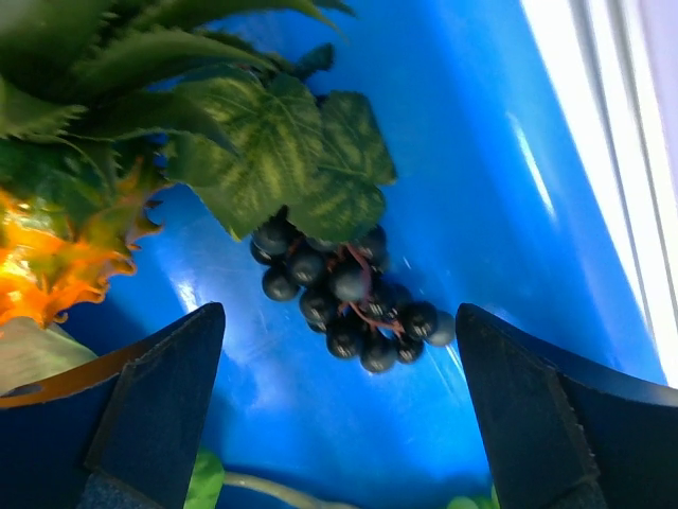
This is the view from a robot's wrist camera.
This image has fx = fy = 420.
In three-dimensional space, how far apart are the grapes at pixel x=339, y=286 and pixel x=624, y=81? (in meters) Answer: about 0.168m
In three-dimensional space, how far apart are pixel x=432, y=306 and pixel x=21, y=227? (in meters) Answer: about 0.163m
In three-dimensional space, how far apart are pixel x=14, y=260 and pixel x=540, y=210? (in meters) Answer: about 0.212m
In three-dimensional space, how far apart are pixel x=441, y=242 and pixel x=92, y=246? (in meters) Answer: about 0.150m
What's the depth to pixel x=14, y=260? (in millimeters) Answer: about 113mm
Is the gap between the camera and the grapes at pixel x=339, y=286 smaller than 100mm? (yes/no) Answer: no
